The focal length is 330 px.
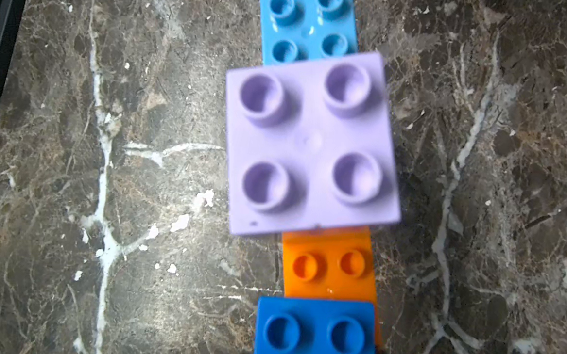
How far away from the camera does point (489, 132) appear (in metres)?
0.205

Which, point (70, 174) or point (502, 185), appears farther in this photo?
point (70, 174)

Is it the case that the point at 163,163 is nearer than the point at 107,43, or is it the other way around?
the point at 163,163

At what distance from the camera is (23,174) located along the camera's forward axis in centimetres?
25.5

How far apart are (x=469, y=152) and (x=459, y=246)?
5.7 centimetres

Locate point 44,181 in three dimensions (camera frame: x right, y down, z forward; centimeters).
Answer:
(-17.2, 0.3, 25.1)

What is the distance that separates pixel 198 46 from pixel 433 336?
0.802 ft

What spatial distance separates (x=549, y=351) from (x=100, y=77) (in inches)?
13.63

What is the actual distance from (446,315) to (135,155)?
0.755 feet

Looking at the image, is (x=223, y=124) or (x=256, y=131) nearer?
(x=256, y=131)

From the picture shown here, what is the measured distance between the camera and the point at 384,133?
5.9cm

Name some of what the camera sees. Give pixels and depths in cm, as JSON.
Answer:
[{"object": "lilac prong", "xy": [311, 139], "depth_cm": 6.1}, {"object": "light blue prong", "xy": [308, 19], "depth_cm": 10.9}, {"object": "orange crossbar", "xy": [326, 264], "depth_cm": 9.9}]

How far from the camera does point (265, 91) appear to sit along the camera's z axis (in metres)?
0.065

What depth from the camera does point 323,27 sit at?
107 mm

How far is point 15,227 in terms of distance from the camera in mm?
248

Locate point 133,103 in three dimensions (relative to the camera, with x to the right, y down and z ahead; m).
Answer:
(-0.110, -0.051, 0.251)

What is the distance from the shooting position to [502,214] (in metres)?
0.195

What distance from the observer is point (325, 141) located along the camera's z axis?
6.0 centimetres
